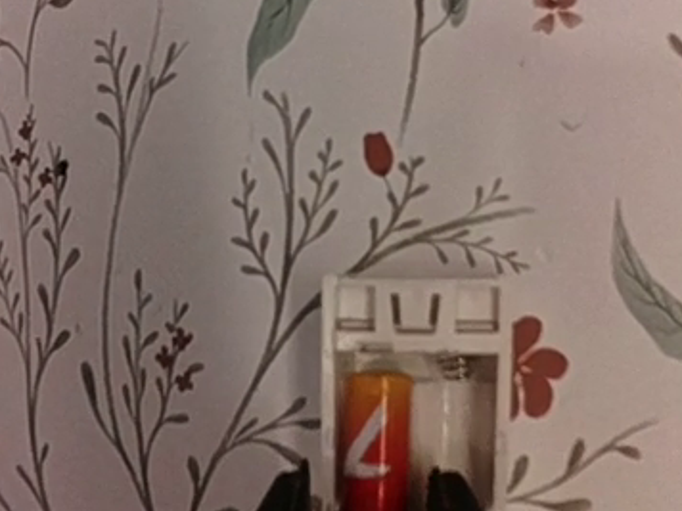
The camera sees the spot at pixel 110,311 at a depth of 13.1 centimeters.
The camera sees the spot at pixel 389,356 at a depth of 10.0 centimeters.
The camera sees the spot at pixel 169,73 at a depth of 13.0 centimeters.
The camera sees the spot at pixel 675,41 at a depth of 10.9 centimeters.
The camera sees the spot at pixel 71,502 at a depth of 13.3 centimeters.
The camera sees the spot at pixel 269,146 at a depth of 12.5 centimeters.
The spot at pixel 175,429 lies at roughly 12.8 centimeters from the camera.
